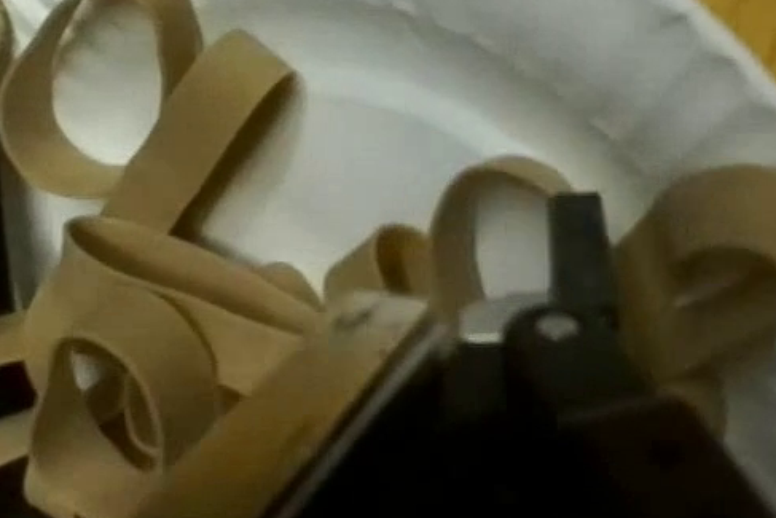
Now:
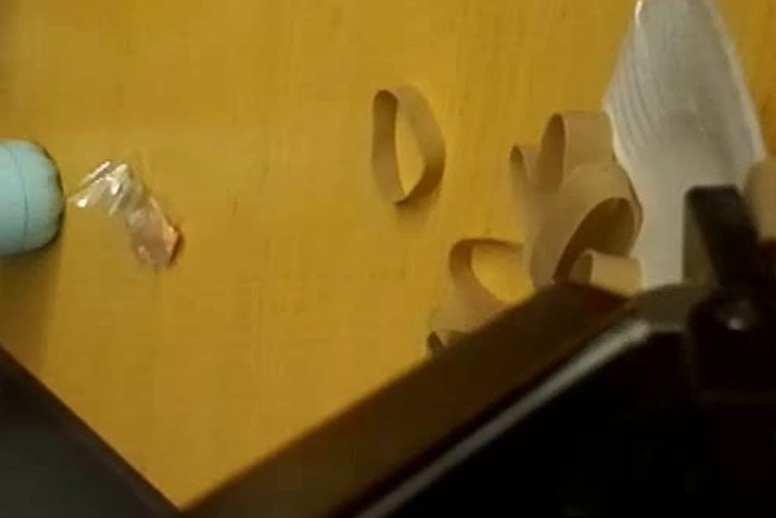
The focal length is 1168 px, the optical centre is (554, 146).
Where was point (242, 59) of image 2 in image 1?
out of view
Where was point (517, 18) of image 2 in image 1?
out of view
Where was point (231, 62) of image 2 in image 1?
out of view
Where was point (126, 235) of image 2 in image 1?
out of view
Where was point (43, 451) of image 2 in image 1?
out of view
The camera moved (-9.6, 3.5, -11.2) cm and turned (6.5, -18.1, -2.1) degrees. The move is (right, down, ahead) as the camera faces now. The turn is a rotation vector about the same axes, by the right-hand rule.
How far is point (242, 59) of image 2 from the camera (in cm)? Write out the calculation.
In image 1: out of view, so can't triangulate
Estimated depth ≈ 56.8 cm
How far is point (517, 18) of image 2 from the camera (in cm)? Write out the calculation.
In image 1: out of view, so can't triangulate
Estimated depth ≈ 44.1 cm
